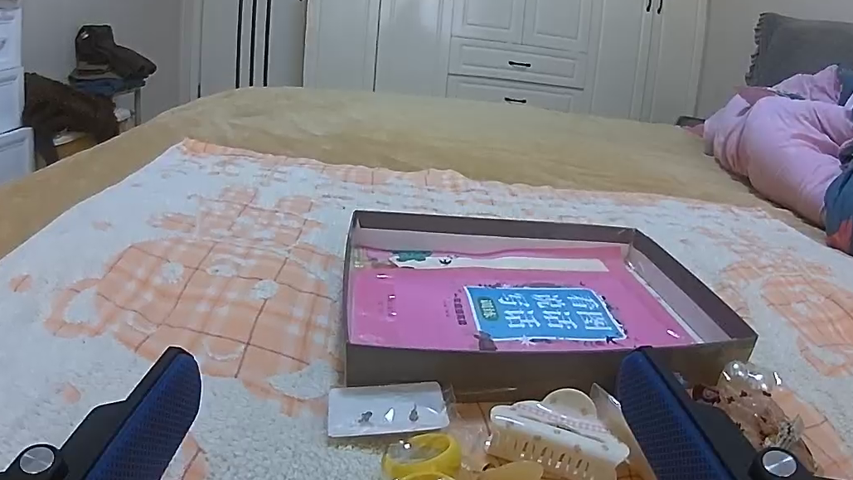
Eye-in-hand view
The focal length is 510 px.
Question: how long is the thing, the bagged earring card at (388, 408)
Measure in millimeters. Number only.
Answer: 64

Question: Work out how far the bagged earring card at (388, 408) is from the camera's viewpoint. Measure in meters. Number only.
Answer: 0.263

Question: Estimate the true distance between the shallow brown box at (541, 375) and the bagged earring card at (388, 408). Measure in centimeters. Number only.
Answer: 9.5

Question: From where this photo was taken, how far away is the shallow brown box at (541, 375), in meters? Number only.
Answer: 0.290

